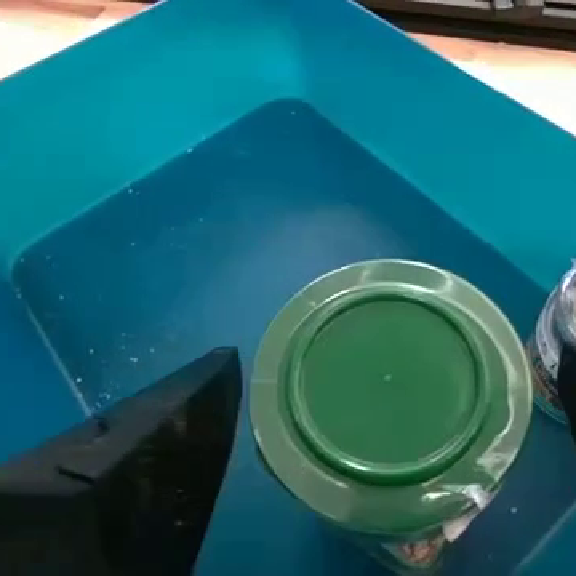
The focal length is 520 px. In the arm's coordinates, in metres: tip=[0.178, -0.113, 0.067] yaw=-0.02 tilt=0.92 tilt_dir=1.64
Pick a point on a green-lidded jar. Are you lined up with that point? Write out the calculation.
Green-lidded jar: at (388, 392)
Where the gripper would land if lowered straight down: (414, 375)
Gap right in the picture ≈ -0.005 m
Gap up in the picture ≈ -0.011 m
Picture right, in the arm's axes = (cos(yaw), sin(yaw)) = (cos(-0.02), sin(-0.02)) = (1.000, -0.020)
Picture up, in the arm's axes = (-sin(yaw), cos(yaw)) = (0.020, 1.000)
Move = gap right · picture right + gap up · picture up = -0.005 · (1.000, -0.020) + (-0.011) · (0.020, 1.000) = (-0.005, -0.011) m
New position = tip + move = (0.178, -0.113) + (-0.005, -0.011) = (0.173, -0.124) m
Length of the move = √((-0.005)² + (-0.011)²) = 0.012 m
Lined up (within 0.02 m)? 0.012 < 0.02, so yes
